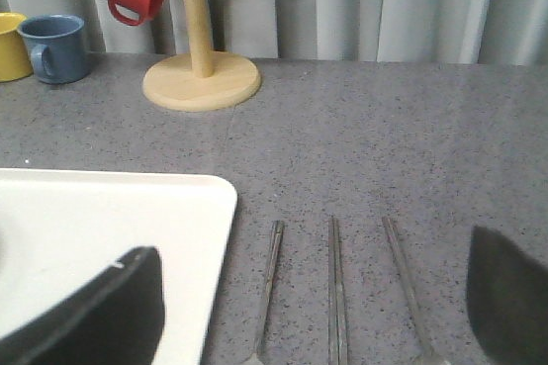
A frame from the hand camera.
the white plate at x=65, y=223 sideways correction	left: 21.4 cm
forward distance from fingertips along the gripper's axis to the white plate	27.1 cm
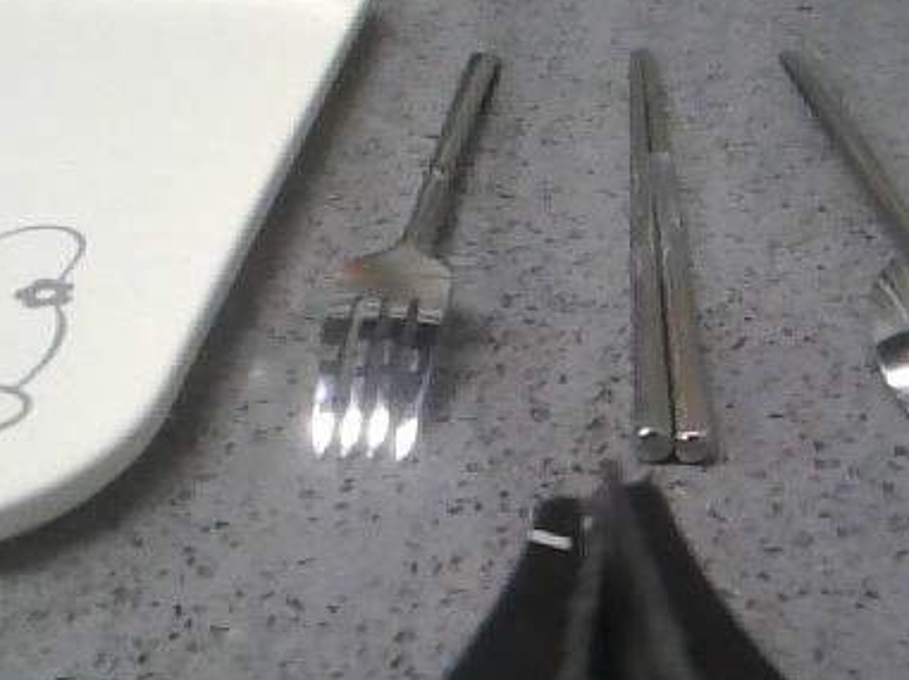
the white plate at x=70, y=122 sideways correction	left: 14.2 cm
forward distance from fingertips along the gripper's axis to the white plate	21.0 cm
